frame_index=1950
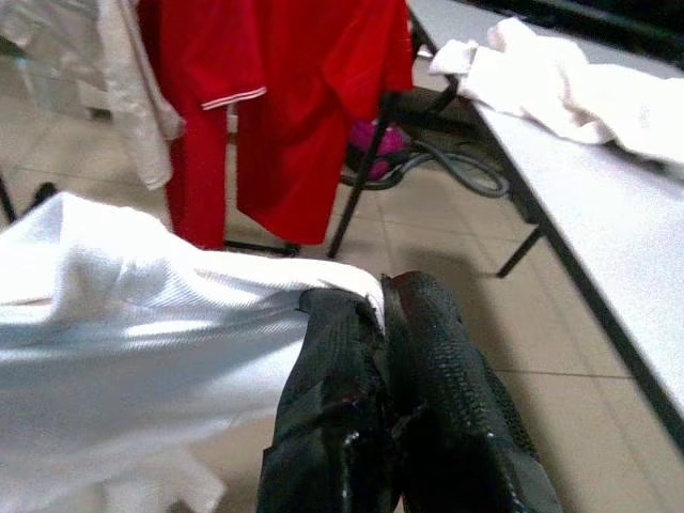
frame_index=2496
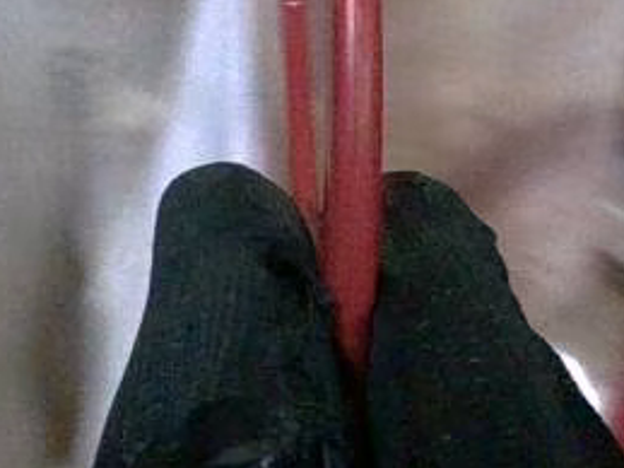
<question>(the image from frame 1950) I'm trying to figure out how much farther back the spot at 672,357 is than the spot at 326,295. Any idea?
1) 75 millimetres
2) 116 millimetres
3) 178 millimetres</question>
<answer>3) 178 millimetres</answer>
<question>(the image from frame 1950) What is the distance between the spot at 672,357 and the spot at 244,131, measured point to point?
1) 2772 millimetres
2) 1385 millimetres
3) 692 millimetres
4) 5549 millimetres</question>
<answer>3) 692 millimetres</answer>
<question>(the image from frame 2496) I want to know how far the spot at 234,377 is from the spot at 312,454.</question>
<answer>7 millimetres</answer>
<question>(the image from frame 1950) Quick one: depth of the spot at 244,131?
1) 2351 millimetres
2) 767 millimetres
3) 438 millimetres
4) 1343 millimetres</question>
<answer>2) 767 millimetres</answer>
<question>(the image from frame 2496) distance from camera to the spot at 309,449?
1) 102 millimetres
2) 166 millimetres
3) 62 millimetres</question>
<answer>3) 62 millimetres</answer>
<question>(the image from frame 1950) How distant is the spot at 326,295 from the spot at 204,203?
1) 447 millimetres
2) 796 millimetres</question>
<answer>2) 796 millimetres</answer>
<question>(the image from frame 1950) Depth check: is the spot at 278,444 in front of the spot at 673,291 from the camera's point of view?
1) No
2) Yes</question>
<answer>2) Yes</answer>
